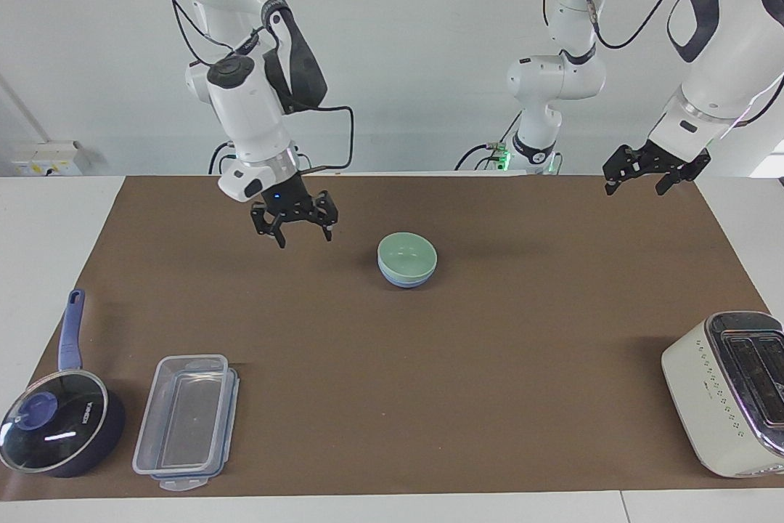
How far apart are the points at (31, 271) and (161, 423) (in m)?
0.54
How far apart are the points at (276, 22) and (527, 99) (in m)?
0.69
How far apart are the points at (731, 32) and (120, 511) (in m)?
1.13
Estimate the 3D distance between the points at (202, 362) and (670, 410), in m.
0.94
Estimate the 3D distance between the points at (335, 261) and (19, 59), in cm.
145.1
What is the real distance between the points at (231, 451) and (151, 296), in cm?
41.8
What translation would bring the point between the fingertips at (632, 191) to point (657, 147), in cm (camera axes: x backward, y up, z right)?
12.1, 4.5, -2.7
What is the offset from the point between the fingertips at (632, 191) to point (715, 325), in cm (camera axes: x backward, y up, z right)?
-1.9, -23.7, 15.8
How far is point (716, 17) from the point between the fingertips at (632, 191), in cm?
30.0
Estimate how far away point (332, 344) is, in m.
0.95
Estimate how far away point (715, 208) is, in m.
1.21
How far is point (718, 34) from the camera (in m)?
0.53
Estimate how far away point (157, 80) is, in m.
1.65
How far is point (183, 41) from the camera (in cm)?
153.6
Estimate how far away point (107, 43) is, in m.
1.53
